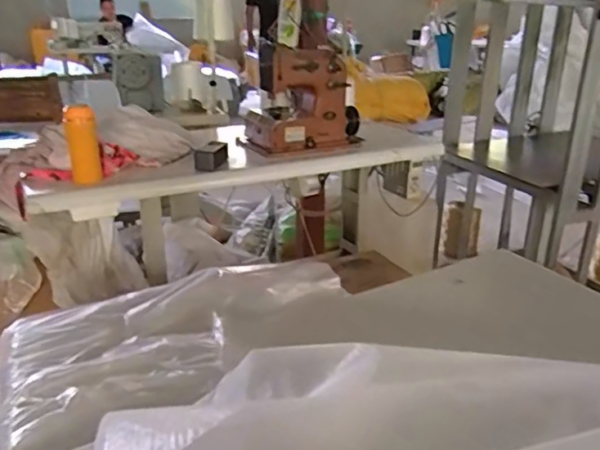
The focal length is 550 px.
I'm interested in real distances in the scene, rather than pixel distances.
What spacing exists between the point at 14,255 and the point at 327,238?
108.1 cm

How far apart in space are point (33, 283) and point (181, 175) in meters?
0.68

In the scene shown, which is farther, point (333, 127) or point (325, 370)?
point (333, 127)

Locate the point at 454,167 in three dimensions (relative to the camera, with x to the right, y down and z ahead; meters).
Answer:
(0.558, -0.209, 2.004)

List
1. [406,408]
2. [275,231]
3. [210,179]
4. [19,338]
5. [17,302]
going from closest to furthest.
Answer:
[406,408], [19,338], [210,179], [17,302], [275,231]

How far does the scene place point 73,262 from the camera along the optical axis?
171.4cm

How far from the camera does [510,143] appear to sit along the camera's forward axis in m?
2.03

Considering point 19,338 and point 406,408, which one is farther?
point 19,338

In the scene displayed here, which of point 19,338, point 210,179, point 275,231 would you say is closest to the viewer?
point 19,338

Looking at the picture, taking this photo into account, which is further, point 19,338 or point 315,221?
point 315,221

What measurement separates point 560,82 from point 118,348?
175.4cm

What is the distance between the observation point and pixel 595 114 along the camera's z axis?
147.0cm

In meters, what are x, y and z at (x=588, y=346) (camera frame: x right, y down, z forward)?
(0.567, 0.239, 1.089)

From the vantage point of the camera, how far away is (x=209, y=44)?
6.059 ft

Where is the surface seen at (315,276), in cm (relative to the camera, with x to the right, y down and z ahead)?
(3.8, 12.2, 132.0)

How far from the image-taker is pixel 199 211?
6.812 feet

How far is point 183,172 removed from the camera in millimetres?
1341

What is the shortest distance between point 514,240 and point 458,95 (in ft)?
2.10

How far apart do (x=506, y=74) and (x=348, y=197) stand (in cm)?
73.1

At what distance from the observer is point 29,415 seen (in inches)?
35.55

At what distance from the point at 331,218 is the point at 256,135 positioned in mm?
737

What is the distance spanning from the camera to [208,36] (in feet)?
6.03

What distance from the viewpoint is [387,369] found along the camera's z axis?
51.6 centimetres
